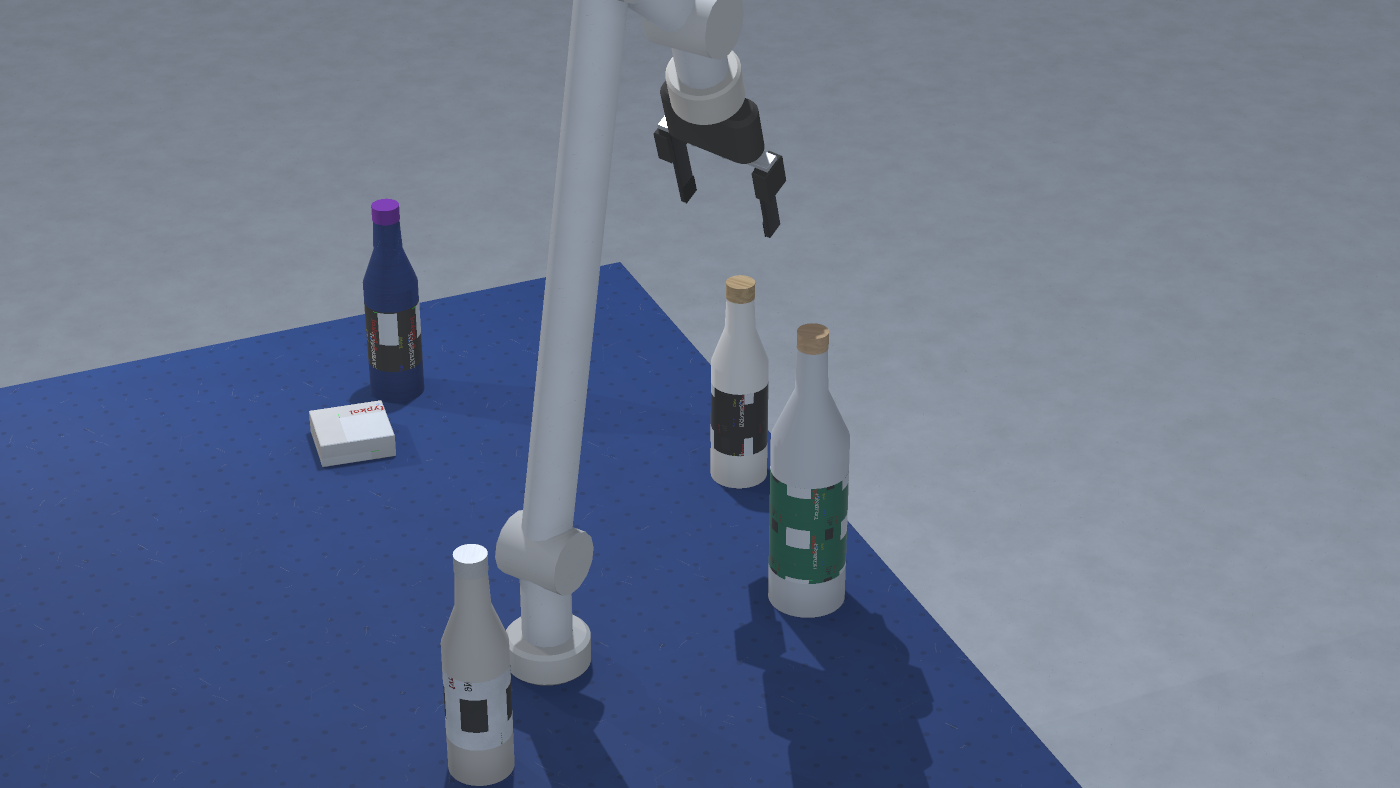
### Camera-to-pixel <480, 690> range?
232 cm

### Estimate the distance from the camera to the bottle at <809, 489>.
252 cm

### Now determine: the box at <352, 433> or pixel <1347, 258>, which is farther from the camera?
pixel <1347, 258>

### Which is closer: pixel <633, 93>, pixel <1396, 293>?
pixel <1396, 293>

### how far away is pixel <526, 665> from the camera in this shot
249 cm

### I'd like to know which is nearer the camera: pixel <454, 731> or pixel <729, 426>.
pixel <454, 731>

